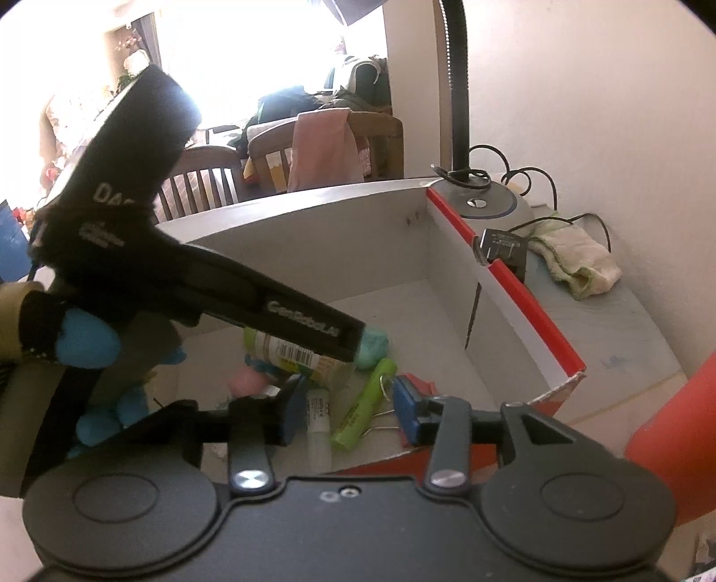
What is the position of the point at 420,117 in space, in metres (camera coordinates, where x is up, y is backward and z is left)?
(1.128, -1.753, -0.422)

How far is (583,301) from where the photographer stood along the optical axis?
0.986 feet

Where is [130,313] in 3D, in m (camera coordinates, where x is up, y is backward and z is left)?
(-0.003, -0.103, 0.080)

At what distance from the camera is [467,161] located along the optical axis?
0.423 m

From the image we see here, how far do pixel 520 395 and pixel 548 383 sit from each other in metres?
0.040

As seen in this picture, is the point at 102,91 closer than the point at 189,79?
Yes

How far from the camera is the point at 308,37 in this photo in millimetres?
3346

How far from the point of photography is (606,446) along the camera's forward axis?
19.1 centimetres

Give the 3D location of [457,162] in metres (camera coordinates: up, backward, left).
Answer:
(0.202, -0.428, -0.153)

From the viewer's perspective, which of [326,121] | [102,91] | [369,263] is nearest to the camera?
[369,263]

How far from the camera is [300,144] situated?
2.874 feet

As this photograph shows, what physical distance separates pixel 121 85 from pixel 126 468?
4.939 metres

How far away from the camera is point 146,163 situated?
0.087 m

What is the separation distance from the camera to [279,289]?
0.132 m

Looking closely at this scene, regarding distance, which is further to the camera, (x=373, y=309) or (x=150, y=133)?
(x=373, y=309)

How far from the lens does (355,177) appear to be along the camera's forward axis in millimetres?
949

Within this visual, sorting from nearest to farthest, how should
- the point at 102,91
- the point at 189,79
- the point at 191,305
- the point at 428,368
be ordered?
the point at 191,305
the point at 428,368
the point at 102,91
the point at 189,79

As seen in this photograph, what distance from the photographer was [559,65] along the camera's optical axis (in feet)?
1.182

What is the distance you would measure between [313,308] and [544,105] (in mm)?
597

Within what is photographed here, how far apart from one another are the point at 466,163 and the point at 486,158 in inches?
15.99

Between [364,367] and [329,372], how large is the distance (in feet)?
0.158

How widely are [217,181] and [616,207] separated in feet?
3.363

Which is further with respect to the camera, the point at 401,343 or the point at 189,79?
the point at 189,79
